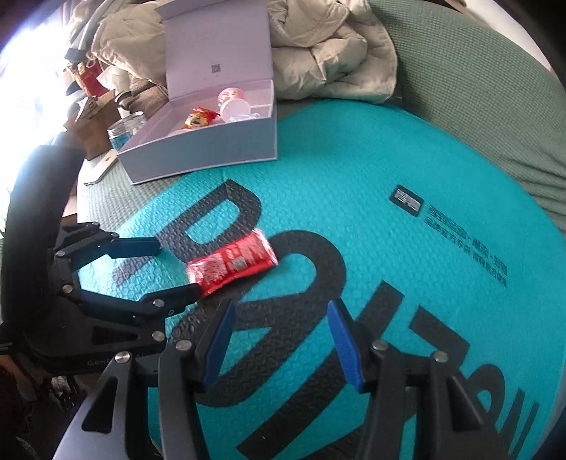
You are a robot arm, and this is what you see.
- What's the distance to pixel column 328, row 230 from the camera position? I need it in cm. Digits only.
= 19.5
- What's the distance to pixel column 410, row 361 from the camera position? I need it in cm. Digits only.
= 6.7
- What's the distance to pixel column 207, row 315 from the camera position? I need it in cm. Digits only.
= 15.8
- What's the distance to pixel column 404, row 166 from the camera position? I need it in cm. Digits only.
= 24.6
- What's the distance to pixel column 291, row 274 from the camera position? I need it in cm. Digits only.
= 17.4
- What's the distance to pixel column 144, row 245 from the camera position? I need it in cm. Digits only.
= 16.9
